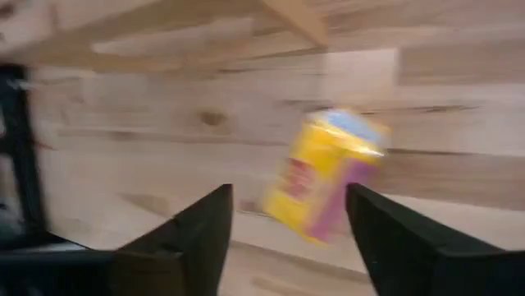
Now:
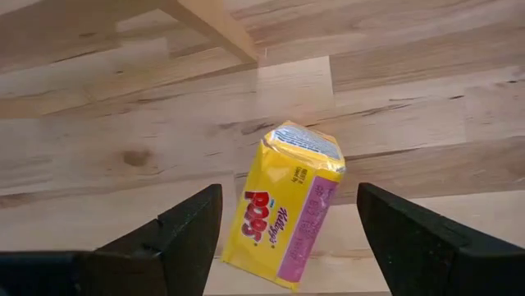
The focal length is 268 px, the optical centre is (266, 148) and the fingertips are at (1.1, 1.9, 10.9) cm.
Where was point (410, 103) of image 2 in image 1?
[479, 106]
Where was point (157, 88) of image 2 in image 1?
[237, 61]
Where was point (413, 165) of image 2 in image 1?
[466, 170]
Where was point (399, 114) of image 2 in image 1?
[464, 116]
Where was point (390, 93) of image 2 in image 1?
[458, 93]
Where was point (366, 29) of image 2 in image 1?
[442, 24]
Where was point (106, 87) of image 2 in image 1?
[197, 56]
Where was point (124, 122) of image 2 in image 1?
[207, 87]
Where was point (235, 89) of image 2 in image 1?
[303, 70]
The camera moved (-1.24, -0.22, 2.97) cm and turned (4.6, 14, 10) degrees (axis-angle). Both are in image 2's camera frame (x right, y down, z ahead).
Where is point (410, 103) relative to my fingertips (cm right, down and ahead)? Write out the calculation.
Same point in image 1: (479, 106)
Lens distortion: small
Without the rotation = (479, 106) rotated by (-4.6, -14, -10) degrees = (380, 106)
Shift in x = 380 - 410 = -30 px
Pixels from centre = 380 - 266 = 114 px
Depth = (focal length × move right - pixels from centre × move ahead) / shift = (268 × (-1.24) - 114 × 2.97) / (-30) = (-332.32 - 338.58) / (-30) = -670.9 / (-30) = 22.4 cm
Right of the camera ≈ 12.2 cm
Down from the camera ≈ -3.8 cm
From the fingertips = (right, down, depth) - fingertips = (12.2, -3.8, 22.4) - (1.1, 1.9, 10.9) = (11.1, -5.7, 11.5) cm
Between the fingers? no
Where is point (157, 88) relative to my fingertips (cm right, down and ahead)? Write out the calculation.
Same point in image 1: (237, 61)
Lens distortion: small
Without the rotation = (237, 61) rotated by (-4.6, -14, -10) degrees = (155, 92)
Shift in y = 92 - 88 = 4 px, too small to triangulate
Depth ≈ 25.8 cm
Right of the camera ≈ -10.6 cm
Down from the camera ≈ -5.9 cm
From the fingertips = (right, down, depth) - fingertips = (-10.6, -5.9, 25.8) - (1.1, 1.9, 10.9) = (-11.7, -7.8, 14.9) cm
Between the fingers? no
